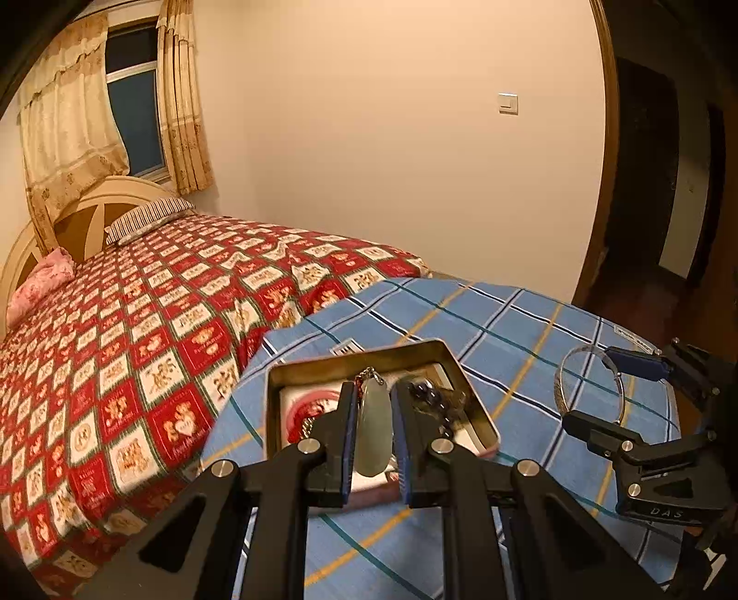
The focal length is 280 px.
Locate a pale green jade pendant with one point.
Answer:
(372, 431)

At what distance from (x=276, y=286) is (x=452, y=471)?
48.8cm

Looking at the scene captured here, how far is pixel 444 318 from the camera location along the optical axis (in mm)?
400

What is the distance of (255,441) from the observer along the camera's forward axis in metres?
0.255

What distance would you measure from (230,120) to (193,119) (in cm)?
37.4

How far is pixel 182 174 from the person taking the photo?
1492 mm

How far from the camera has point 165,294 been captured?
57.1cm

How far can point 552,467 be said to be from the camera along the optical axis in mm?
209

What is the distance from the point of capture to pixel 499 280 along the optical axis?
4.355 feet

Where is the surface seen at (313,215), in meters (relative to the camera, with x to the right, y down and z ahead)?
(-0.407, -0.721, 1.885)

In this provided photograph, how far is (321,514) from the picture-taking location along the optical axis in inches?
7.86

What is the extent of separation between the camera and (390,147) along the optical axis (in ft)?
4.222

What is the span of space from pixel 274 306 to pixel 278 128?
1833 millimetres

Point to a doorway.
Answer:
(668, 184)

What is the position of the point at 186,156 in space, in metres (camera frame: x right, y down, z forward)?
(-1.317, -1.146, 1.453)

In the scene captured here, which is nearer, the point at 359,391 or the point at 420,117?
the point at 359,391

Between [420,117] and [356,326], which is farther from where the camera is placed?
[420,117]

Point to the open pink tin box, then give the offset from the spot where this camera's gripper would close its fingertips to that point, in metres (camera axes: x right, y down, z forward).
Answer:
(479, 422), offset (0.103, 0.065, 0.115)

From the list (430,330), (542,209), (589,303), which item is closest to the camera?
(430,330)

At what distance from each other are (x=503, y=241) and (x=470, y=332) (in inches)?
40.92
